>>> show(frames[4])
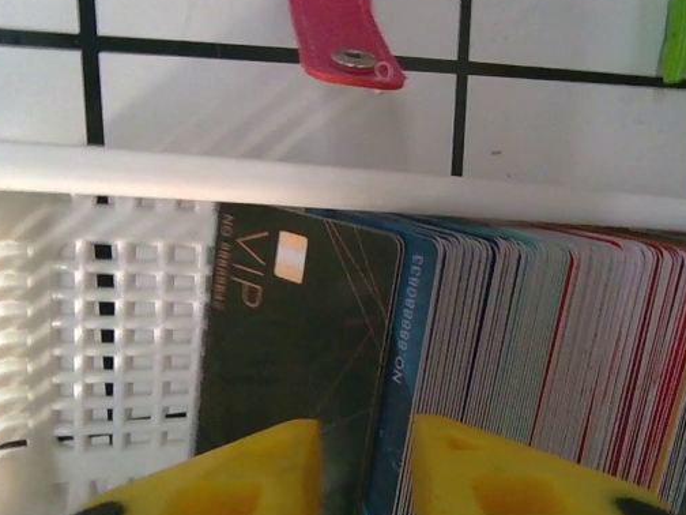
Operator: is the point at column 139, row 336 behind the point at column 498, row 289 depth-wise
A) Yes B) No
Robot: A) Yes
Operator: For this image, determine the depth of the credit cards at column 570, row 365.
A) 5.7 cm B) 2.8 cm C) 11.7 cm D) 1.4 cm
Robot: C) 11.7 cm
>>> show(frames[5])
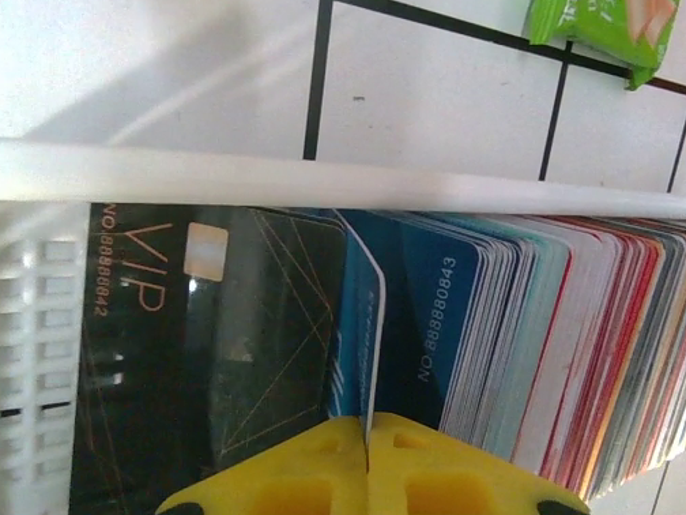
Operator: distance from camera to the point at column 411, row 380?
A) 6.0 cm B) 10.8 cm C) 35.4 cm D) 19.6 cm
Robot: B) 10.8 cm
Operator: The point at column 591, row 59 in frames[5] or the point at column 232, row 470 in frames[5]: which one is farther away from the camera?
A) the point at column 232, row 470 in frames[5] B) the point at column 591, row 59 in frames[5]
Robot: B) the point at column 591, row 59 in frames[5]
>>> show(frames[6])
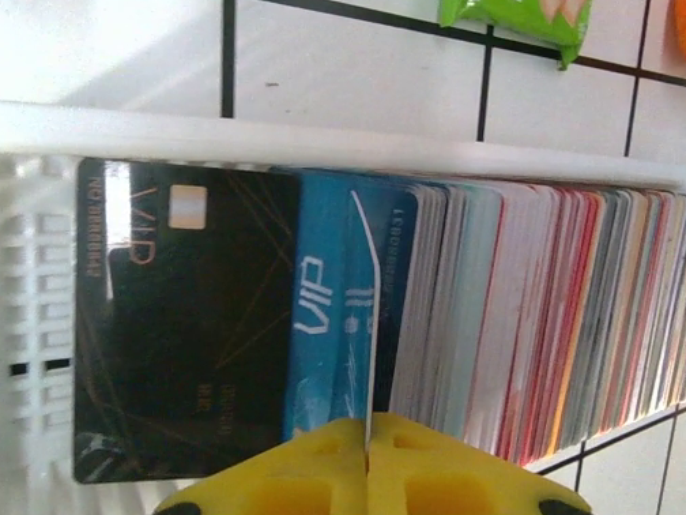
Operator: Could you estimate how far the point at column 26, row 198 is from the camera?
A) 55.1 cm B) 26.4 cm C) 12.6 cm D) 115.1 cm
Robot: C) 12.6 cm
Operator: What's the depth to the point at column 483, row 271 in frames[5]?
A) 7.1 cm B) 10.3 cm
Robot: B) 10.3 cm
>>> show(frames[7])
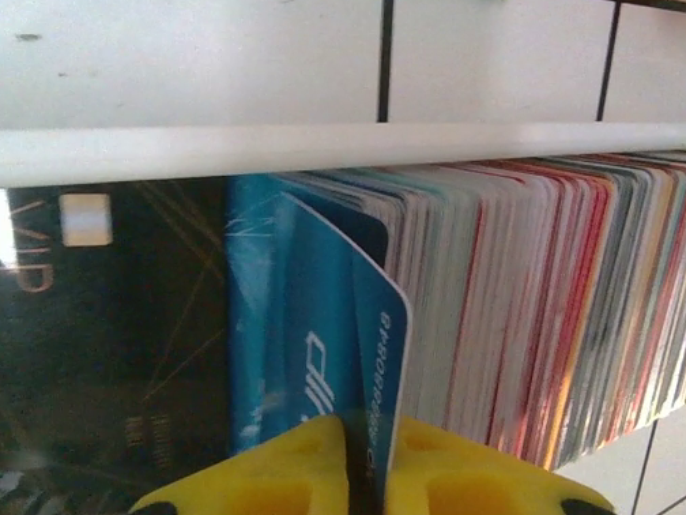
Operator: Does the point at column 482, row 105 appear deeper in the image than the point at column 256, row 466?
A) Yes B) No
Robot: A) Yes
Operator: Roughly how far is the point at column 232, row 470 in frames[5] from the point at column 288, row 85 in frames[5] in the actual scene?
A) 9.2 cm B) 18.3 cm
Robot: A) 9.2 cm
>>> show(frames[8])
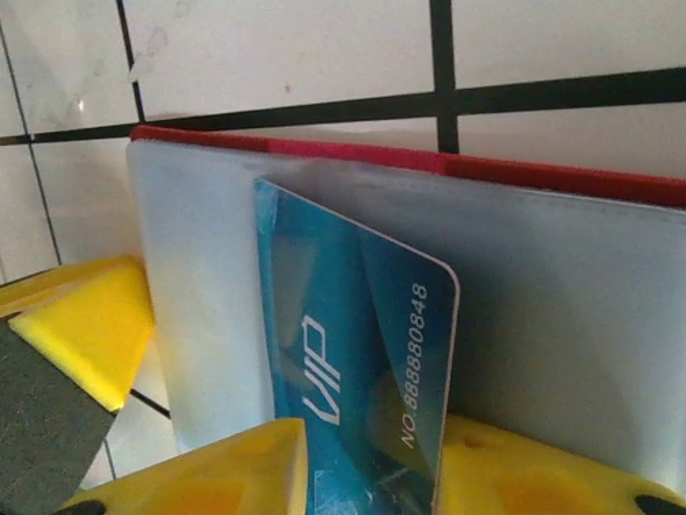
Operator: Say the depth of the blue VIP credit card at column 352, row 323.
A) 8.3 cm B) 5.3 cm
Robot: A) 8.3 cm
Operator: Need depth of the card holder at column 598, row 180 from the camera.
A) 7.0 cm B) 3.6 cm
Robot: A) 7.0 cm
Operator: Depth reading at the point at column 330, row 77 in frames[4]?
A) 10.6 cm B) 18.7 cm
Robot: A) 10.6 cm
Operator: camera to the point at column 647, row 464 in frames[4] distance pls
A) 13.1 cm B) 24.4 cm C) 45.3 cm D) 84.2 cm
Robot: A) 13.1 cm
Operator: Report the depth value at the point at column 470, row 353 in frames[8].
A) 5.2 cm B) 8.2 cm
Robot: B) 8.2 cm
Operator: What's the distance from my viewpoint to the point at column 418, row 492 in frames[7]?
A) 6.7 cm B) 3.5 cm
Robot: A) 6.7 cm
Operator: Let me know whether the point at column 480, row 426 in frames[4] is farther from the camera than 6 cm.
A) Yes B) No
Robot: A) Yes
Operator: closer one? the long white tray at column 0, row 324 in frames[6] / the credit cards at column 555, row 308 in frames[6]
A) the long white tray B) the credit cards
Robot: A) the long white tray
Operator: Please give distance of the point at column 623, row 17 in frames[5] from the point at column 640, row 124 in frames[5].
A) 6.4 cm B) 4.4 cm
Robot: A) 6.4 cm
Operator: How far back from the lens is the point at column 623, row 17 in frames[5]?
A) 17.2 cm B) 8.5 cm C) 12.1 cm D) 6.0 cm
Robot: A) 17.2 cm
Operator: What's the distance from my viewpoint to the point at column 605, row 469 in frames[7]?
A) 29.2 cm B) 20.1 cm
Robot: A) 29.2 cm
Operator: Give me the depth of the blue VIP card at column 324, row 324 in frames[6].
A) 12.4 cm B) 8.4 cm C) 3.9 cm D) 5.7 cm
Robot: A) 12.4 cm
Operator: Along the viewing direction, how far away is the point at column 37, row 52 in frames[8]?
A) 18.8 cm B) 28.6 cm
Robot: A) 18.8 cm
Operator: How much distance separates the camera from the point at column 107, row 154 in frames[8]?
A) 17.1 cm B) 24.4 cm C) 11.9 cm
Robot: A) 17.1 cm
